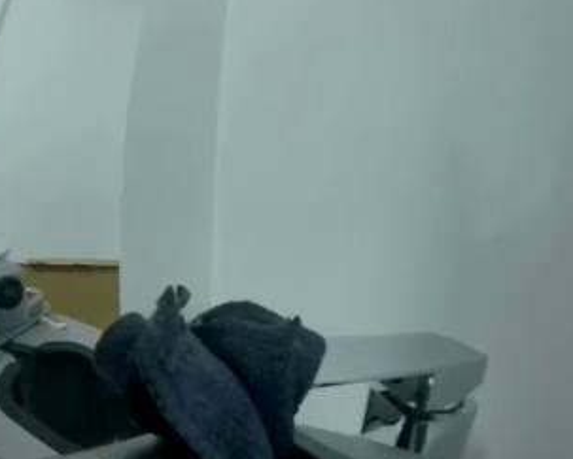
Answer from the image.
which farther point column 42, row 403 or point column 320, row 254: Point column 320, row 254.
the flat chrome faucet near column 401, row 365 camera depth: 9.8 cm.
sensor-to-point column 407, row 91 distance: 22.2 cm.
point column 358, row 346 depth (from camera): 11.4 cm.
